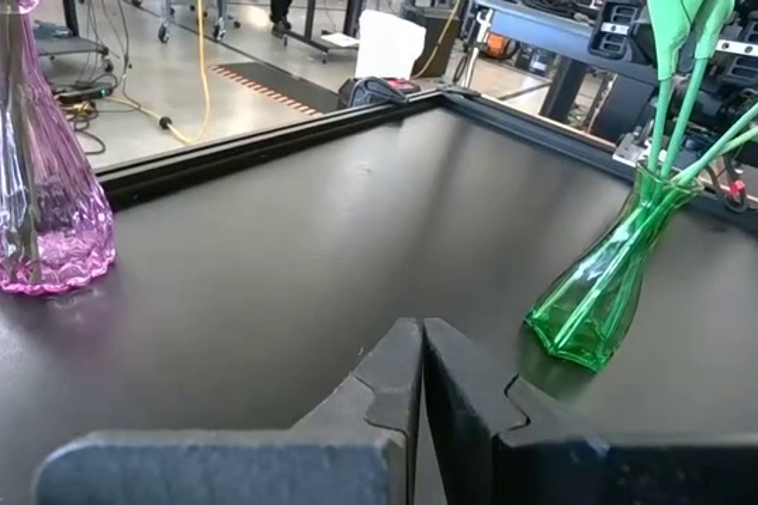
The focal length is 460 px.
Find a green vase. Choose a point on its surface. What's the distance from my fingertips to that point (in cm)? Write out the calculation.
Where the fingertips would meet: at (423, 337), depth ≈ 11.0 cm
Green vase: at (581, 314), depth ≈ 28.0 cm
Forward = object depth - fingertip depth = 28.0 - 11.0 = 17.0 cm
Right of the fingertips ≈ 11.3 cm
Down from the fingertips ≈ 1.6 cm
Distance = sqrt(forward^2 + right^2 + down^2) = sqrt(17.0^2 + 11.3^2 + 1.6^2) = 20.5 cm
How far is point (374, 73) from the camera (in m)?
3.11
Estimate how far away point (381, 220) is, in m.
0.40
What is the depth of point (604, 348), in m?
0.28
